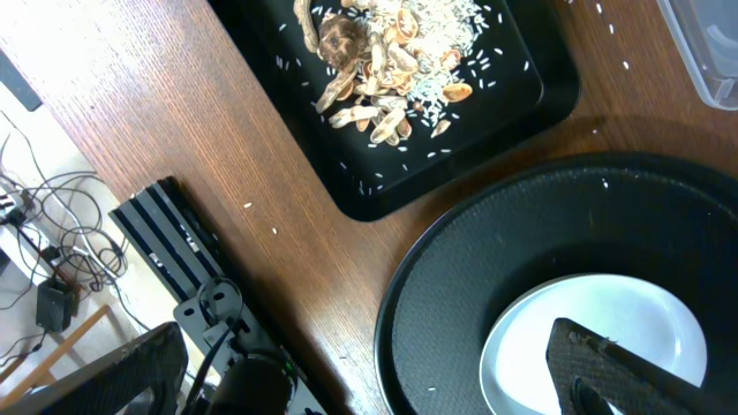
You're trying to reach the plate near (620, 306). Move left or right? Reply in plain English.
To grasp the plate near (620, 306), the jaws have to slide right.
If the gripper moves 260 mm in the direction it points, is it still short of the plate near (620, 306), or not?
no
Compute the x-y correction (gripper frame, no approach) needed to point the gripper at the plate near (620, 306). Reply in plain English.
The in-plane displacement from the gripper axis to the plate near (620, 306) amounts to 217 mm right and 144 mm down.
